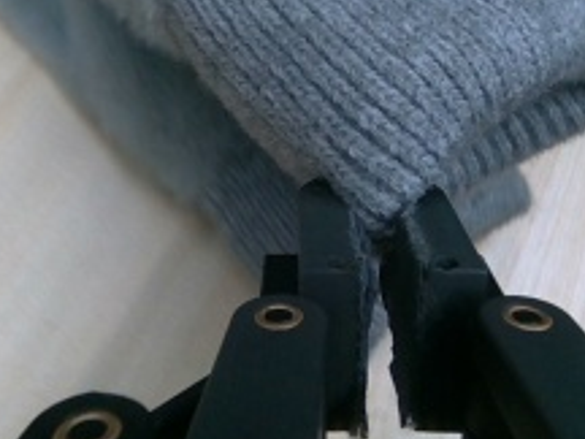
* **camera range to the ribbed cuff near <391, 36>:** 105 millimeters
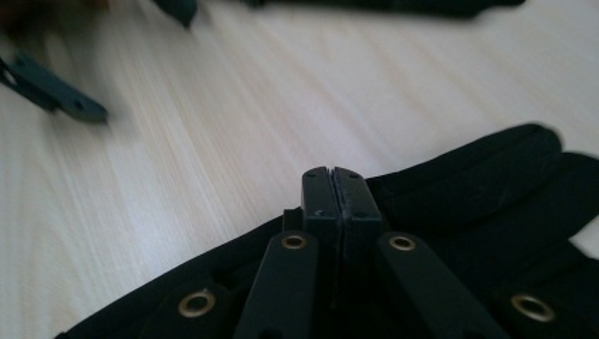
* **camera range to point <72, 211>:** 147 millimeters
